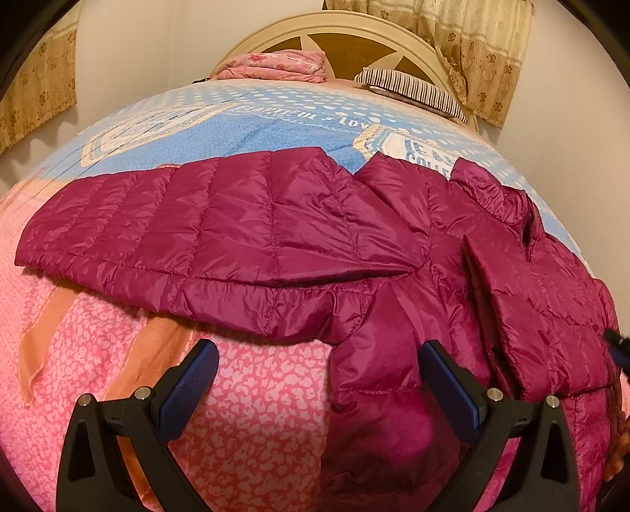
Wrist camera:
**Question:** From the camera's point of view, which is nearer: the folded blanket near [276, 66] or the jacket near [299, 235]? Reply in plain English.
**Answer:** Of the folded blanket near [276, 66] and the jacket near [299, 235], the shallower in depth is the jacket.

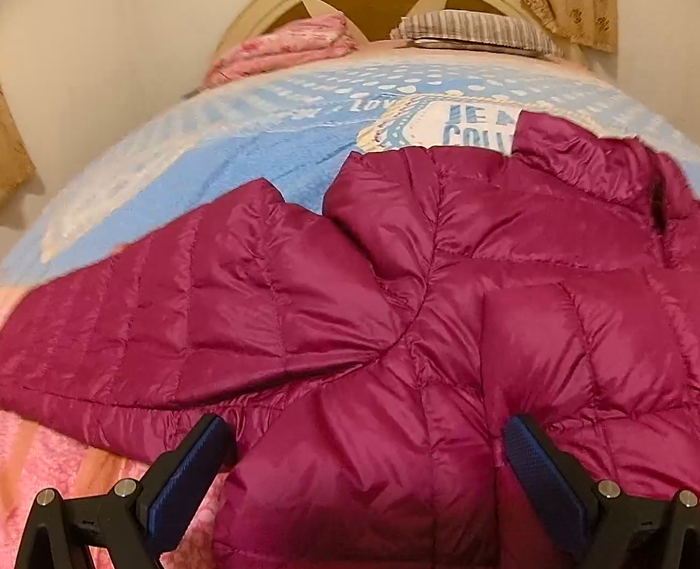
**Question:** From the camera's point of view, which is nearer: the magenta quilted puffer jacket near [470, 294] or the pink folded cloth near [281, 51]? Reply in plain English.
**Answer:** Of the magenta quilted puffer jacket near [470, 294] and the pink folded cloth near [281, 51], the shallower in depth is the magenta quilted puffer jacket.

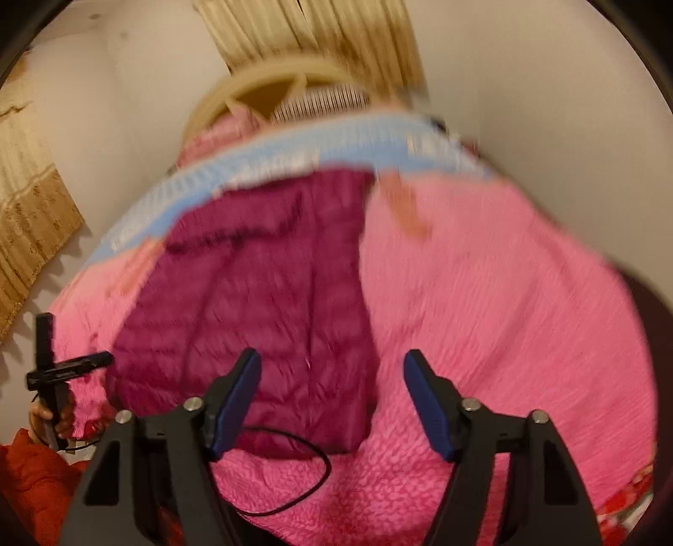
**Question:** From the camera's point of view, which is nearer: point [285, 489] or the jacket near [261, 294]? Reply in plain English.
**Answer:** Of point [285, 489] and the jacket near [261, 294], the shallower in depth is point [285, 489].

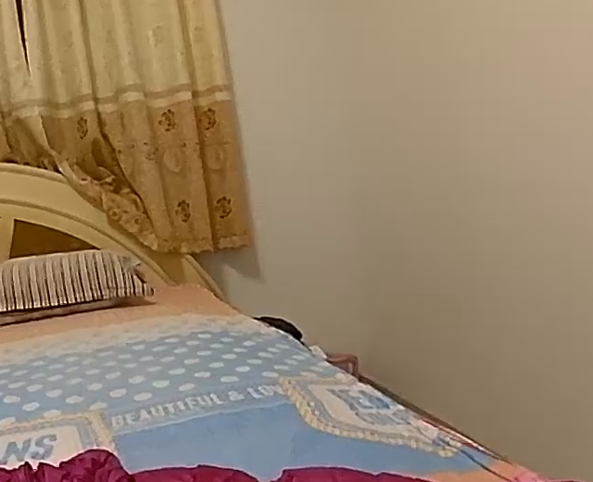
**Question:** From the camera's point of view, which is nearer: point [76, 46] or point [12, 391]? Reply in plain English.
**Answer:** Of point [76, 46] and point [12, 391], the shallower in depth is point [12, 391].

